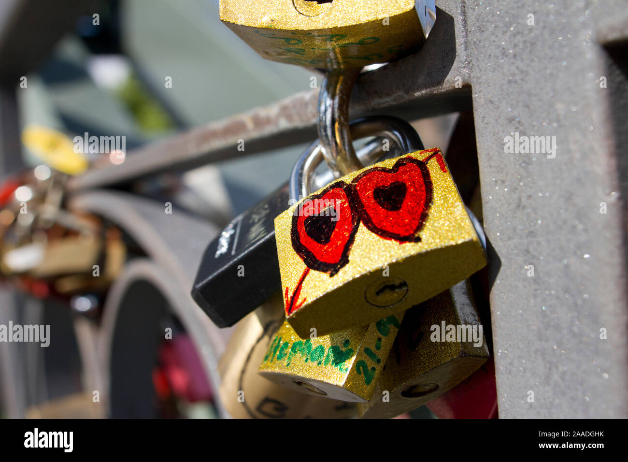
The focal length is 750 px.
| the gold glitter padlock @ (375, 244) to the metal shackle loop @ (357, 132) dist | 4cm |
| grip width for the gold glitter padlock @ (375, 244) | 4cm |
| the black padlock @ (251, 254) or the gold glitter padlock @ (375, 244) in front | The gold glitter padlock |
| the metal shackle loop @ (357, 132) depth from viewpoint | 17cm |
